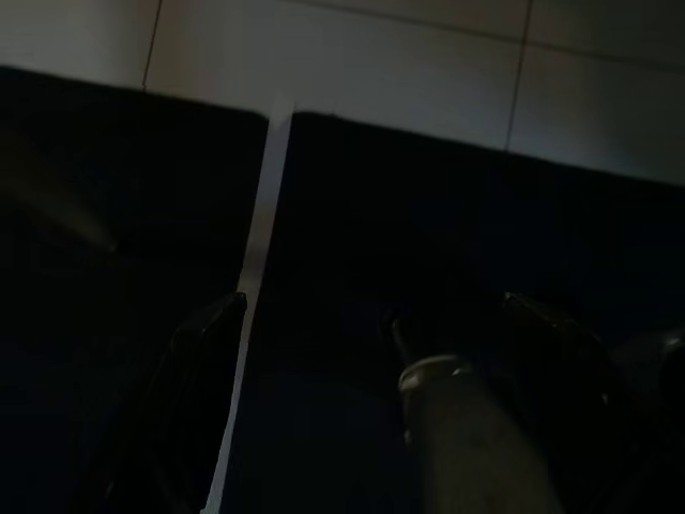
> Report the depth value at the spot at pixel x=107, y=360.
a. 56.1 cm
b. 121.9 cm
a
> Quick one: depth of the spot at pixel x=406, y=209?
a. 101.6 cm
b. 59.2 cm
b
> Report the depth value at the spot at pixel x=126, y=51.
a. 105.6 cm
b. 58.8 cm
b
